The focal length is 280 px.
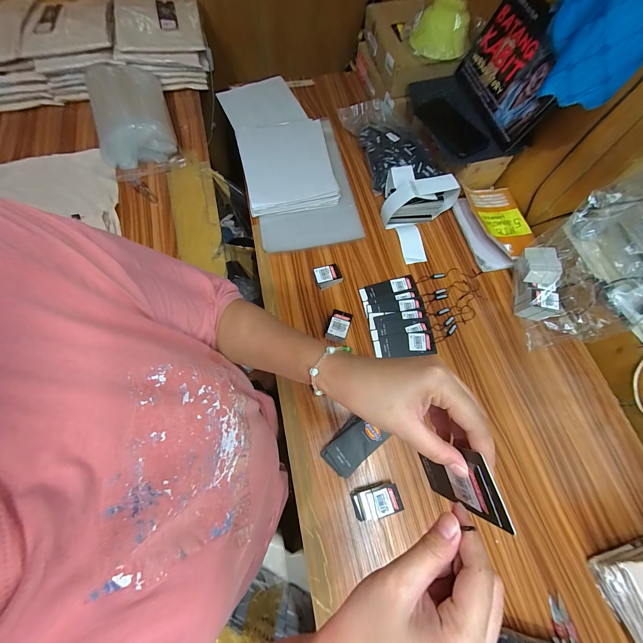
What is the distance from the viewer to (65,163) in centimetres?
71.9

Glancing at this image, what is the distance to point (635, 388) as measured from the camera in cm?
51.4

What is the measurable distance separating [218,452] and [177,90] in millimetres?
1039

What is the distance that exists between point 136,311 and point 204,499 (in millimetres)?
166

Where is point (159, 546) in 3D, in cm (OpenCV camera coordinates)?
(-11.2, 15.6, 19.7)

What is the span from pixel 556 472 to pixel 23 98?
1.520 meters

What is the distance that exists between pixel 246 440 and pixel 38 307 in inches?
8.21

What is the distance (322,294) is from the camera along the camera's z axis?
0.604m

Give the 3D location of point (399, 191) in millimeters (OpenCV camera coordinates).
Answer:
(168, -281, 613)

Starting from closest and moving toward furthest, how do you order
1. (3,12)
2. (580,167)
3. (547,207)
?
(580,167) → (547,207) → (3,12)

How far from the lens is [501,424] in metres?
0.520

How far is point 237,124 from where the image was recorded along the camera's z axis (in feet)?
2.501

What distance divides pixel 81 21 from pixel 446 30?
0.903m

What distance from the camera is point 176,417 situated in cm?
21.4

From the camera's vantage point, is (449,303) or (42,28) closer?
(449,303)

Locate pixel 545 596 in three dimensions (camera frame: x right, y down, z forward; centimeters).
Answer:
(33.7, 41.3, 42.7)

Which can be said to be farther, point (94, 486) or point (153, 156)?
point (153, 156)

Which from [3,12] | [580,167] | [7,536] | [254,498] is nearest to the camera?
[7,536]

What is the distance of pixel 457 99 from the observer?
0.678 meters

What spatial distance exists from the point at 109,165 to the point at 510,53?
0.944 m

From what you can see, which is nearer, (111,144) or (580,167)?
(580,167)

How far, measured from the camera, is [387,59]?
2.312 ft

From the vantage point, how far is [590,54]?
1.241 feet
